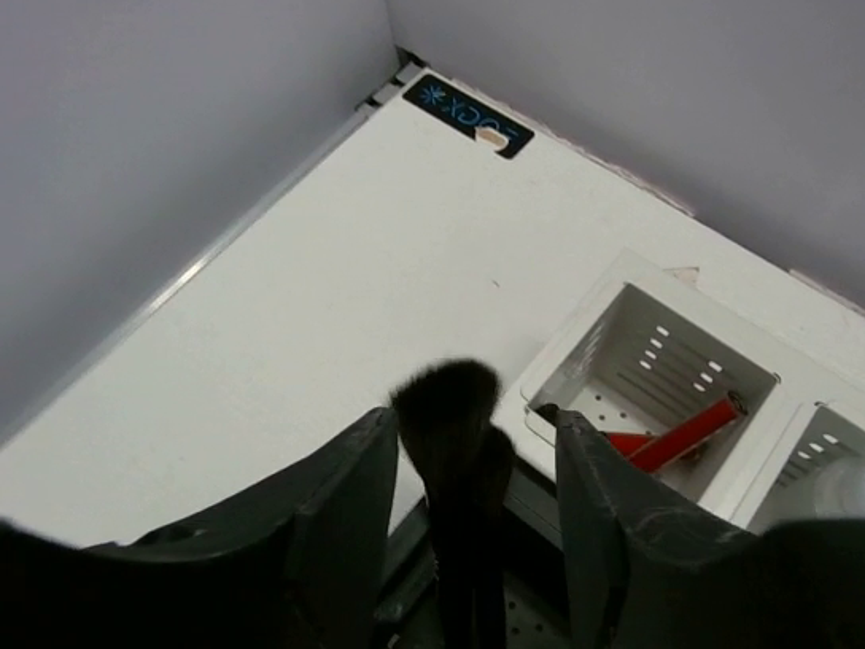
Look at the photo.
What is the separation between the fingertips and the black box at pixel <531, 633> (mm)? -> 212
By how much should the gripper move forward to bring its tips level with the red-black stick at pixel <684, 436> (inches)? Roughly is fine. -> 3
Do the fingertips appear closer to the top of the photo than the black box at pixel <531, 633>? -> yes
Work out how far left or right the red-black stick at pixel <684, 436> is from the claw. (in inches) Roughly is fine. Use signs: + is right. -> +4
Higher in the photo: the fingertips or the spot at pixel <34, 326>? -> the spot at pixel <34, 326>
